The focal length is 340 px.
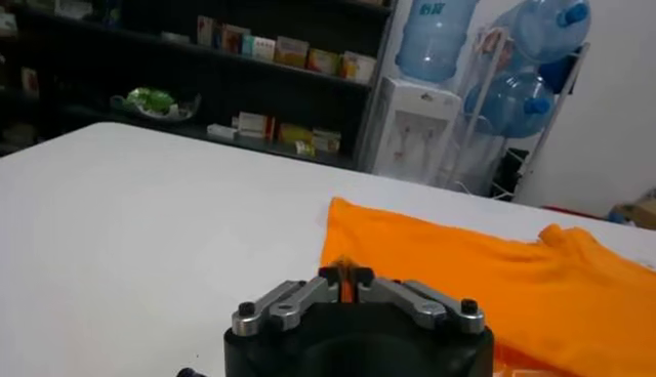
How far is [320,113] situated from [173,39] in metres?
0.741

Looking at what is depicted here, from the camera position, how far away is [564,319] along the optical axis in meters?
0.348

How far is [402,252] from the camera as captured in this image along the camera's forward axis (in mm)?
403

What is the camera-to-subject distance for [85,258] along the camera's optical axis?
293 mm

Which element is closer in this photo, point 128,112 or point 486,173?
point 128,112

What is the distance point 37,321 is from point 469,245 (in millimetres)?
440

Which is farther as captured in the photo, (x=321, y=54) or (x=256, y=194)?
(x=321, y=54)

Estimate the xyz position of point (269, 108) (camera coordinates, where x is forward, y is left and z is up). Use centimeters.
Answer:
(172.8, 30.2, 43.8)

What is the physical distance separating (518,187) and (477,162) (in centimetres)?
25.9

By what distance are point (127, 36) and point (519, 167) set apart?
6.132 feet

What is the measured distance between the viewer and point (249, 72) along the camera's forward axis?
5.436 feet

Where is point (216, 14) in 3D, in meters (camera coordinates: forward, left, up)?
(1.580, 0.524, 0.842)

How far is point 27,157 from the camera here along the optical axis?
424 millimetres

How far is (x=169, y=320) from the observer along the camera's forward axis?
0.840 feet

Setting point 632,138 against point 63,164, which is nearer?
point 63,164

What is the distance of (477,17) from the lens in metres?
1.578

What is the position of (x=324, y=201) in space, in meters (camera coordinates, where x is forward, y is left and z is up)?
(0.482, 0.005, -0.010)

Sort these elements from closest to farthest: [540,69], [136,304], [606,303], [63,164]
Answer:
[136,304] < [606,303] < [63,164] < [540,69]

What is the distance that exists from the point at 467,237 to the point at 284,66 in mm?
1212

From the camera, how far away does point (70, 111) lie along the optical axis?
1.489m

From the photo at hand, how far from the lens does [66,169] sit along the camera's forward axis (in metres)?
0.416

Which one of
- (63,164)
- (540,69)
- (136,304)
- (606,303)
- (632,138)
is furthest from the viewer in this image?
(632,138)

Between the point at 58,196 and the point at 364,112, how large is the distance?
137.5cm
